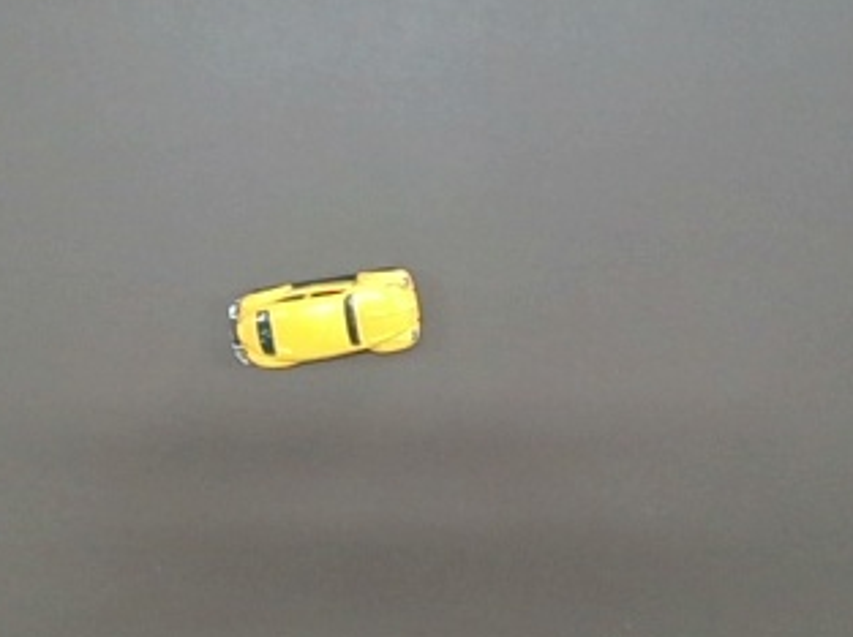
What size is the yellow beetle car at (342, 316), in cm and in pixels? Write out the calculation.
True size ≈ 10.8 cm
Edges: (233, 332), (419, 306)
Size in pixels = √((419 − 233)² + (332 − 306)²) = 188 px
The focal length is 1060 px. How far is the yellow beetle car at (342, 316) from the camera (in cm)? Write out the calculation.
Distance from the camera = focal length × true size / size in pixels = 1060 × 10.8 / 188 = 60.9 cm
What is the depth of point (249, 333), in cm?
60.8
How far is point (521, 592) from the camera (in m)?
0.642
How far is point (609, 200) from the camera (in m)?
0.615
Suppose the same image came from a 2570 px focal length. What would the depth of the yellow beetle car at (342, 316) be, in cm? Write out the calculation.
Distance from the camera = focal length × true size / size in pixels = 2570 × 10.8 / 188 = 147.6 cm
